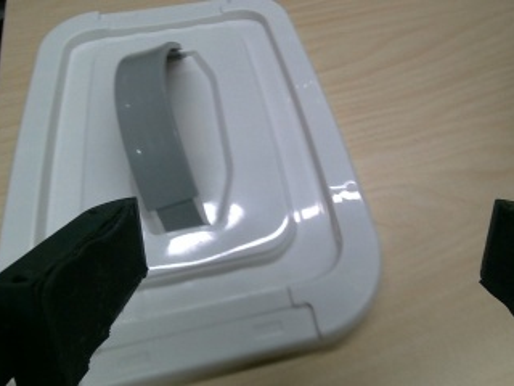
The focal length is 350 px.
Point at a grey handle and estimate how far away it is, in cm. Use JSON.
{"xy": [153, 137], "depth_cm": 15.2}
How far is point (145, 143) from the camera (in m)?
0.152
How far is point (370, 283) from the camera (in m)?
0.150
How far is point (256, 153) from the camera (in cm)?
18.8
